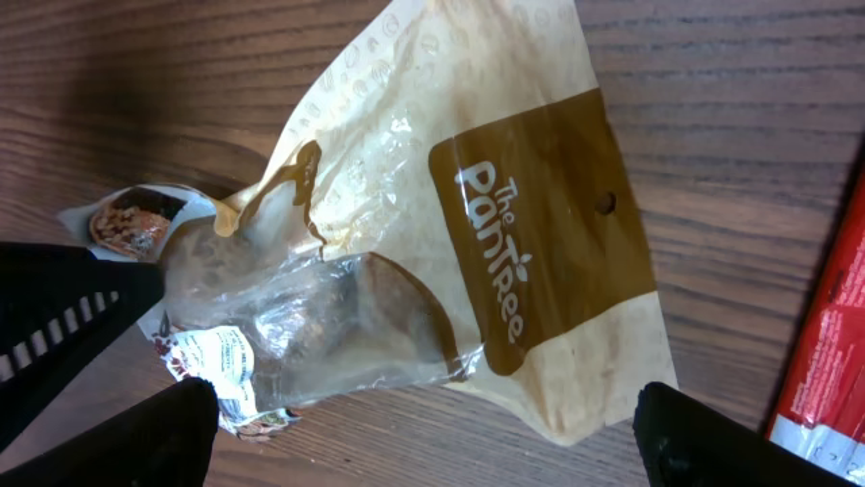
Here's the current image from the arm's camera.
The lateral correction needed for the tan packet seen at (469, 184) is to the right.
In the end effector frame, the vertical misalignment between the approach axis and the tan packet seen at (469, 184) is 3.6 cm up.
